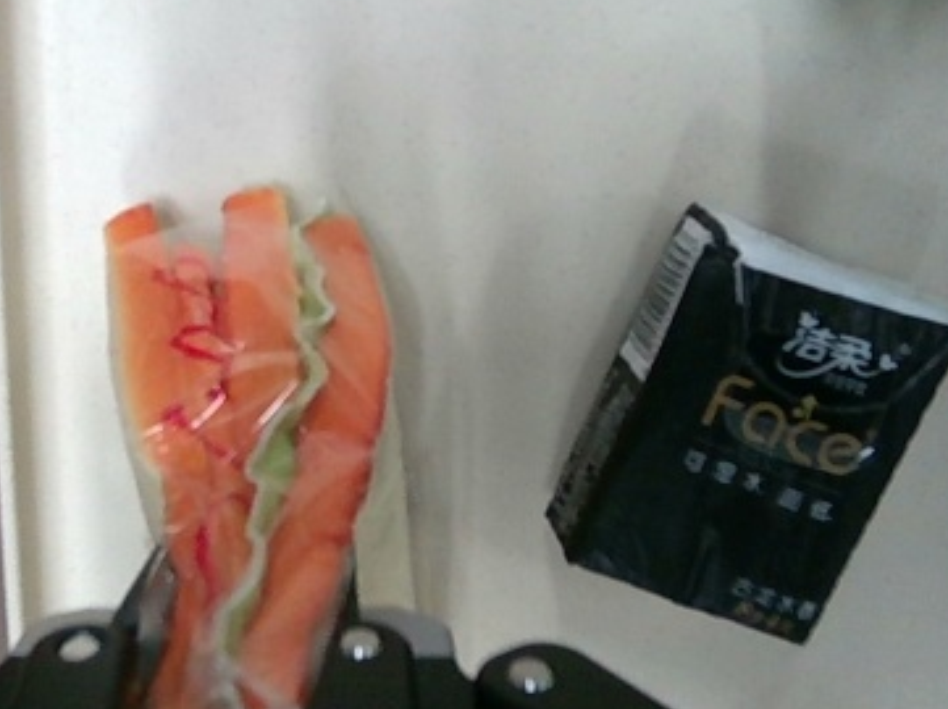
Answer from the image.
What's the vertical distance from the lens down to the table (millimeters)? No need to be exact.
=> 209mm.
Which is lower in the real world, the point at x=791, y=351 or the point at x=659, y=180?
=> The point at x=659, y=180.
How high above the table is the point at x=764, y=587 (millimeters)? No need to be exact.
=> 31mm.
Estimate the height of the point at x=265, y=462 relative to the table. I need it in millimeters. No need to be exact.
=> 68mm.
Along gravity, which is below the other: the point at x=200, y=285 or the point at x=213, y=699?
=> The point at x=200, y=285.
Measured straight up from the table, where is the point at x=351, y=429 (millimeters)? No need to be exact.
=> 59mm.
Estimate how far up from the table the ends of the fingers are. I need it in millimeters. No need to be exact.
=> 65mm.
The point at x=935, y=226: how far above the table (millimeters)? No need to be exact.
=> 0mm.
